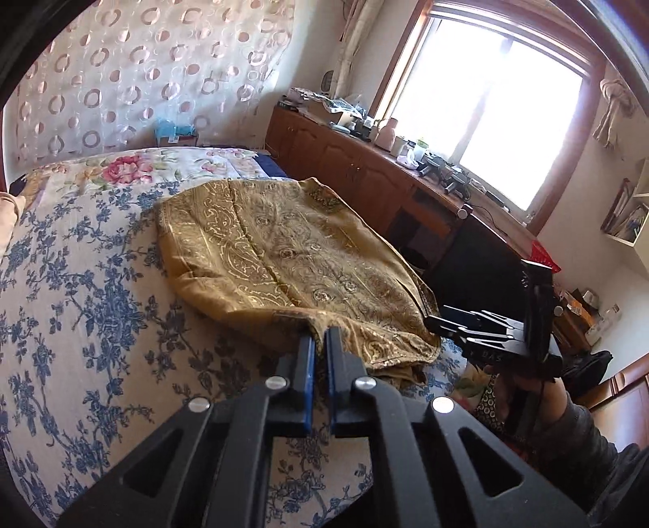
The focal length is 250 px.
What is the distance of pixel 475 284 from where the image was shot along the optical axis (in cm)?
67.6

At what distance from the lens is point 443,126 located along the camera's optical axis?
1426 mm

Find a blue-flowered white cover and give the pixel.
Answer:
(80,309)

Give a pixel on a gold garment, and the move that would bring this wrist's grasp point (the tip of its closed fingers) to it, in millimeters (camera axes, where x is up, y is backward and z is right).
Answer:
(283, 260), offset (46, -157, -44)

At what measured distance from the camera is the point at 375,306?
0.894 ft

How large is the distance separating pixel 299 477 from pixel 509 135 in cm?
188.0

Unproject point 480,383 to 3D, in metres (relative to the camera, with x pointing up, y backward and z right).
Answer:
(-0.312, -0.537, 0.436)

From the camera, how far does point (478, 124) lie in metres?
1.23

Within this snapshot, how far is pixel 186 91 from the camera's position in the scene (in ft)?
4.31

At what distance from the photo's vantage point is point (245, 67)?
1417 millimetres

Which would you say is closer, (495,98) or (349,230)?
(349,230)

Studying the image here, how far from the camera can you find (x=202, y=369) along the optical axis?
174mm

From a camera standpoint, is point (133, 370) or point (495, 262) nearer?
point (133, 370)

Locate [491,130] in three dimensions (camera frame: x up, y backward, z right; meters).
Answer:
(0.933, -1.181, 1.131)

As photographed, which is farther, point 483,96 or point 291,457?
point 483,96

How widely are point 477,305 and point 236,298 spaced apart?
750 millimetres

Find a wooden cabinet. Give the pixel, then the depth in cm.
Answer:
(365, 170), 142.0 cm

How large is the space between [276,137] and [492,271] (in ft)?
6.59

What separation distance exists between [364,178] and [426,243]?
0.58m

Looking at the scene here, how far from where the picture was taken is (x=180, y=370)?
165 mm
